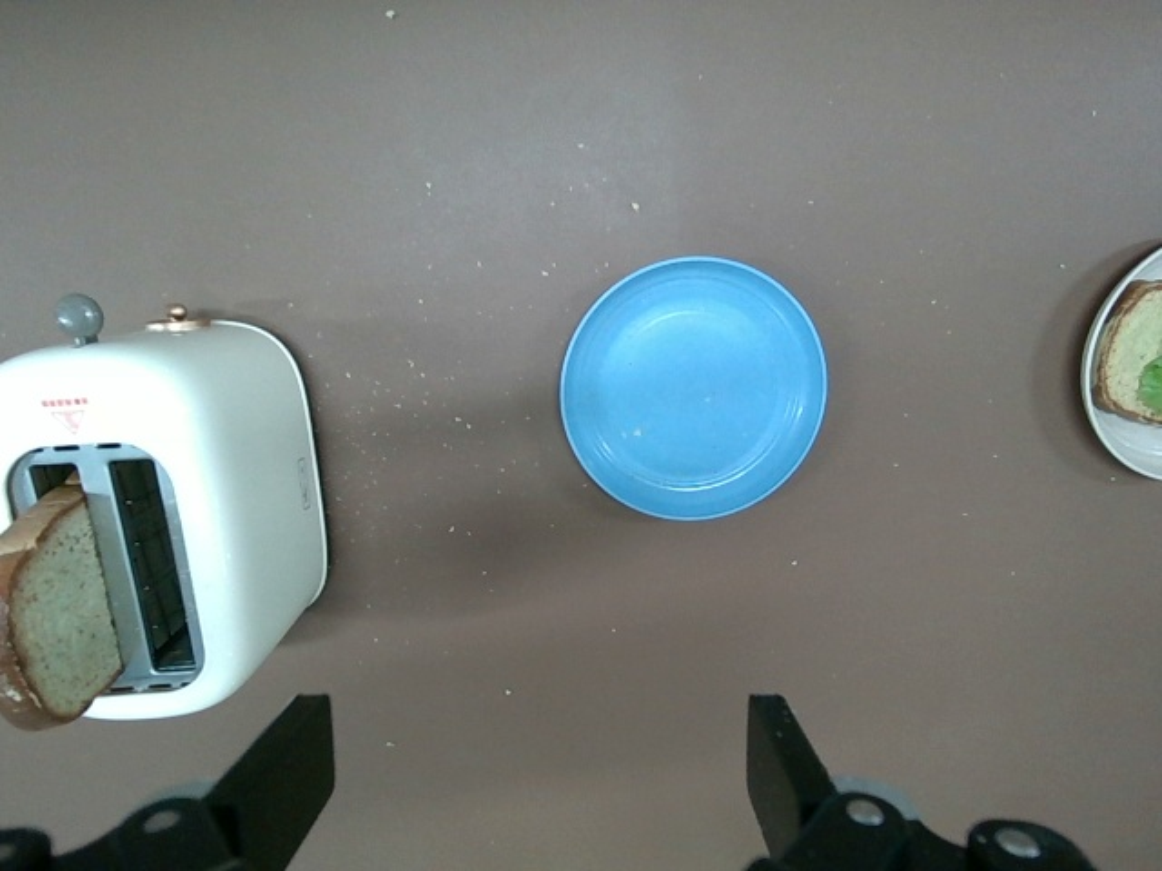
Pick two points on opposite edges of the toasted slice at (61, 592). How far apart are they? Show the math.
Physical span: about 12.2 cm
Opposite edges: (61, 487), (61, 723)
Span in the image = 723 - 487 = 236 px
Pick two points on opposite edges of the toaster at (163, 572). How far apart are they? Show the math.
Physical span: about 25.0 cm
Opposite edges: (163, 318), (163, 715)
Span in the image = 715 - 318 = 397 px
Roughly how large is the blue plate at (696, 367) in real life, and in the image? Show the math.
Physical span: about 19.8 cm
Opposite edges: (561, 389), (825, 389)
Span in the image = 825 - 561 = 264 px
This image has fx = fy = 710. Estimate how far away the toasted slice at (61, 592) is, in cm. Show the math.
Distance = focal length * physical span / span in the image = 710 * 12.2 / 236 = 36.7 cm
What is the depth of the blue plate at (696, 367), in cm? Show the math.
Distance = focal length * physical span / span in the image = 710 * 19.8 / 264 = 53.2 cm
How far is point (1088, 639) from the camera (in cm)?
61.6
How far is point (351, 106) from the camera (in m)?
0.487
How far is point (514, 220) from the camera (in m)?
0.510
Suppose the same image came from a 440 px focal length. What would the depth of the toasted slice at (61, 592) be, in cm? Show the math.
Distance = focal length * physical span / span in the image = 440 * 12.2 / 236 = 22.7 cm
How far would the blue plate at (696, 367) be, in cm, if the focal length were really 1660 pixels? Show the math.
Distance = focal length * physical span / span in the image = 1660 * 19.8 / 264 = 124.5 cm
